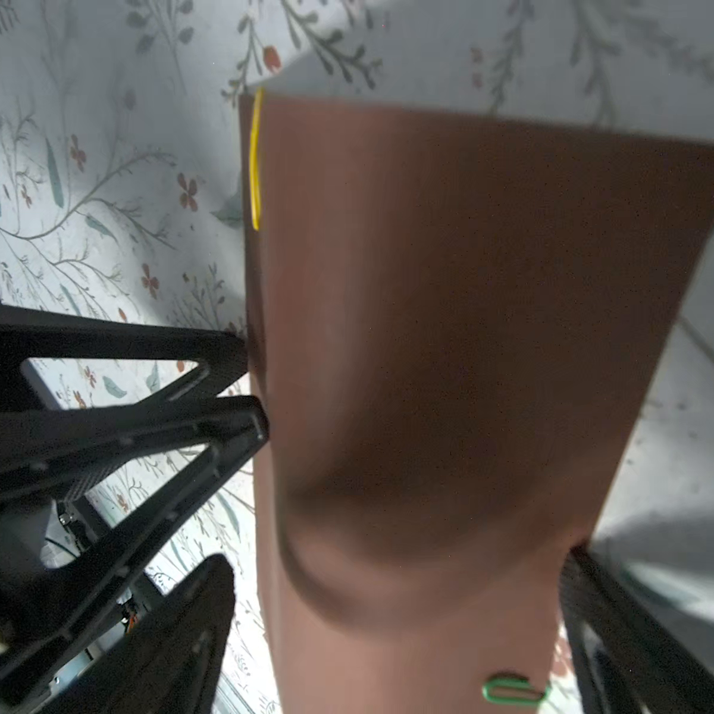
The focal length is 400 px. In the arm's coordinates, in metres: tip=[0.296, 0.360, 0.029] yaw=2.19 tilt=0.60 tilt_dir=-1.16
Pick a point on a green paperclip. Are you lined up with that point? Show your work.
Green paperclip: at (501, 682)
Going straight down, the gripper lands at: (448, 521)
Error right in the picture ~ 0.020 m
Error up in the picture ~ -0.040 m
Picture right, in the arm's axes = (cos(yaw), sin(yaw)) = (cos(2.19), sin(2.19)) = (-0.580, 0.814)
Picture up, in the arm's axes = (-sin(yaw), cos(yaw)) = (-0.814, -0.580)
Move = error right * picture right + error up * picture up = 0.020 * (-0.580, 0.814) + (-0.040) * (-0.814, -0.580) = (0.021, 0.039) m
Goal = tip + move = (0.296, 0.360) + (0.021, 0.039) = (0.317, 0.399) m
Length of the move = sqrt(0.021**2 + 0.039**2) = 0.044 m
Lined up (within 0.02 m)? 0.044 >= 0.02, so no
